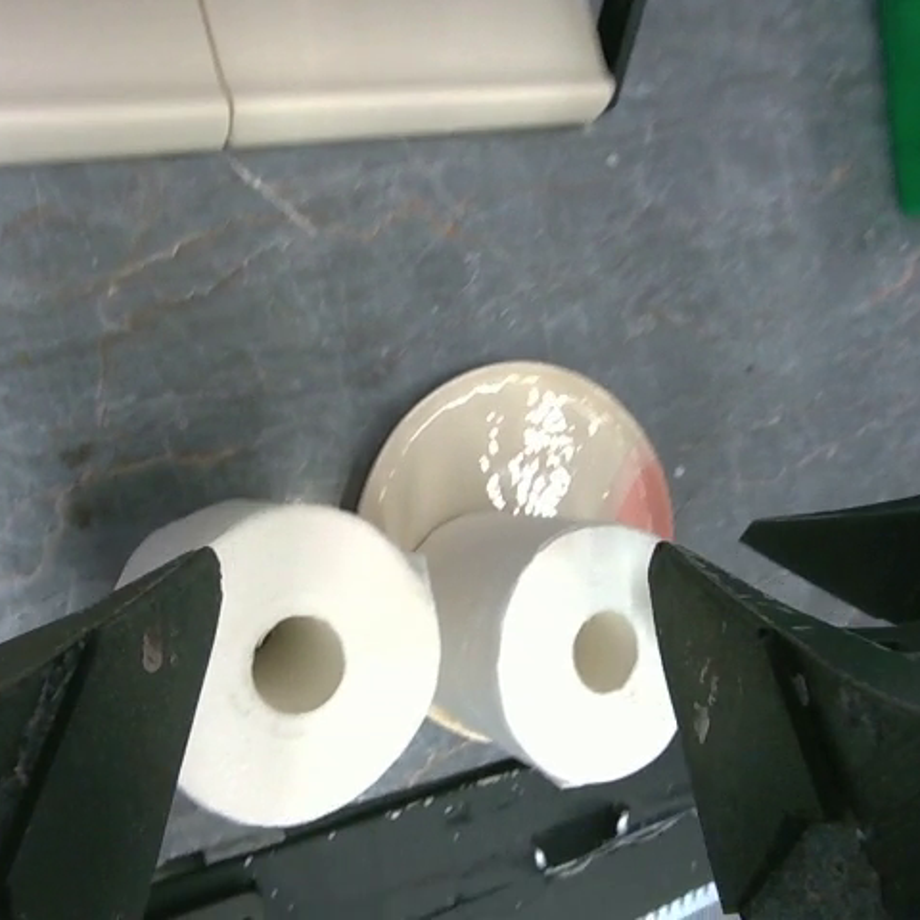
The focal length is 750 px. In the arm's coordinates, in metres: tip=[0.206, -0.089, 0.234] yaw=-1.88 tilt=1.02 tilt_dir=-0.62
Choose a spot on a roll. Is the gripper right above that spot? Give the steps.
Roll: pixel (552, 671)
Going straight down, the gripper lands at: (273, 538)
Offset right in the image ≈ 0.114 m
Offset up in the image ≈ -0.055 m
Image right, in the arm's axes = (cos(yaw), sin(yaw)) = (cos(-1.88), sin(-1.88)) = (-0.304, -0.953)
Image up, in the arm's axes = (-sin(yaw), cos(yaw)) = (0.953, -0.304)
Move = offset right * image right + offset up * image up = 0.114 * (-0.304, -0.953) + (-0.055) * (0.953, -0.304) = (-0.087, -0.092) m
Target = tip + move = (0.206, -0.089) + (-0.087, -0.092) = (0.119, -0.181) m
Distance to move = sqrt((-0.087)^2 + (-0.092)^2) = 0.127 m
Lined up (within 0.02 m)? 0.127 >= 0.02, so no
